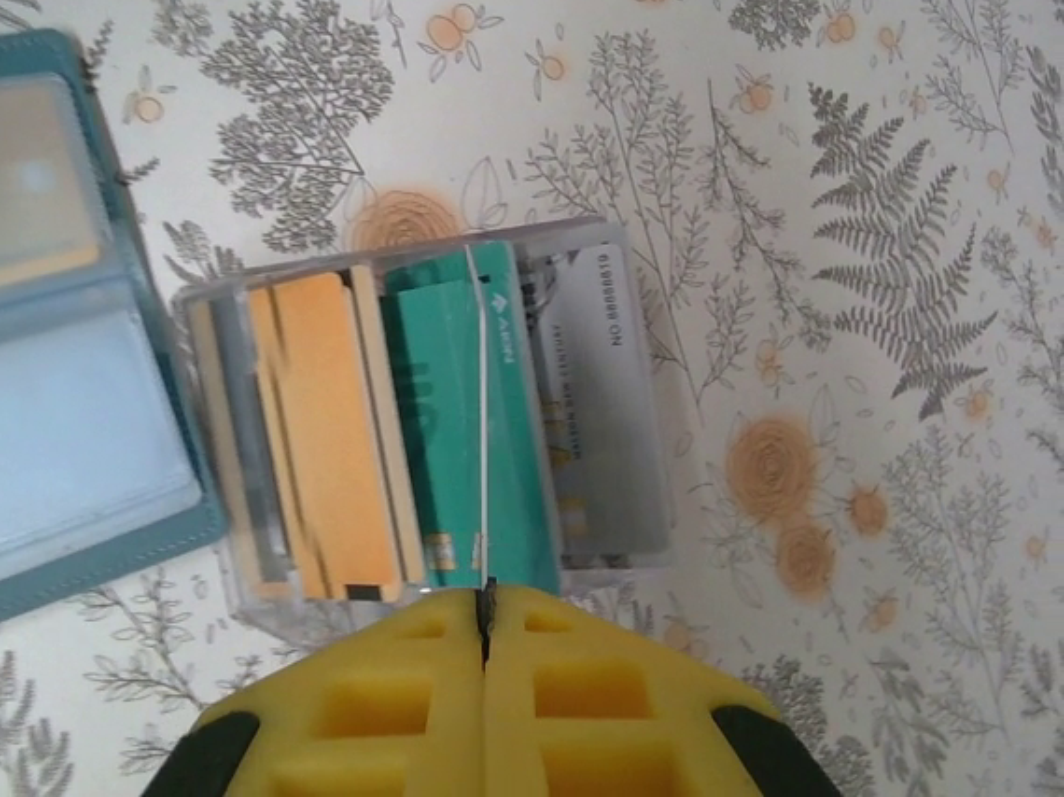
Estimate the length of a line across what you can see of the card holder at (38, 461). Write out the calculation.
Physical span ≈ 16.1 cm
Opposite edges: (46, 32), (46, 601)
Span in pixels = 601 - 32 = 569 px
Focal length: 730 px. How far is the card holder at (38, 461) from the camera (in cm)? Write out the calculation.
Depth = focal length × physical span / span in pixels = 730 × 16.1 / 569 = 20.7 cm
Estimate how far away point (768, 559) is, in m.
0.295
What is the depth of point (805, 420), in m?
0.303
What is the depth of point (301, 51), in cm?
23.8
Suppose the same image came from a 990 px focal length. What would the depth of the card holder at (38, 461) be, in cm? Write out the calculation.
Depth = focal length × physical span / span in pixels = 990 × 16.1 / 569 = 28.0 cm
